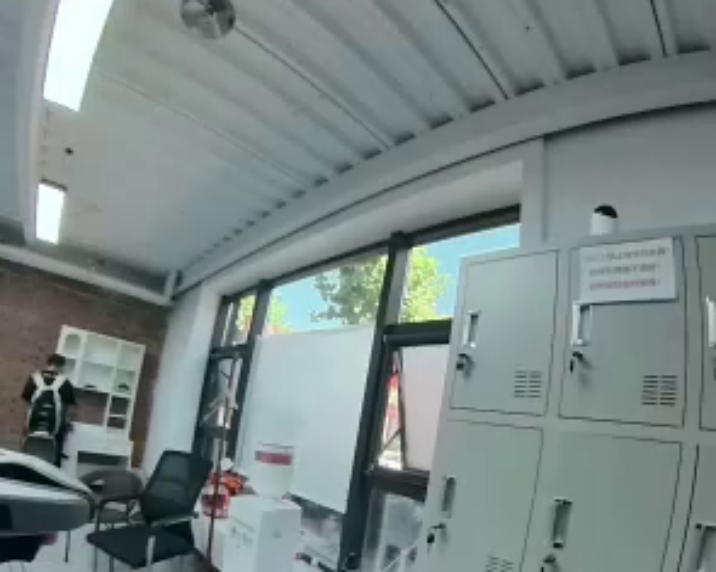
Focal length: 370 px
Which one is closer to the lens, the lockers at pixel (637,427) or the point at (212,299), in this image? the lockers at pixel (637,427)
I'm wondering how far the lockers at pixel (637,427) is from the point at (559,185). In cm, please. 125.1 cm
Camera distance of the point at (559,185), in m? 1.557 m
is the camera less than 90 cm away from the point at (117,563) no
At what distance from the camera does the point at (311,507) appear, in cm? 226.4 cm
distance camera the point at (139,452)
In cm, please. 384.7 cm
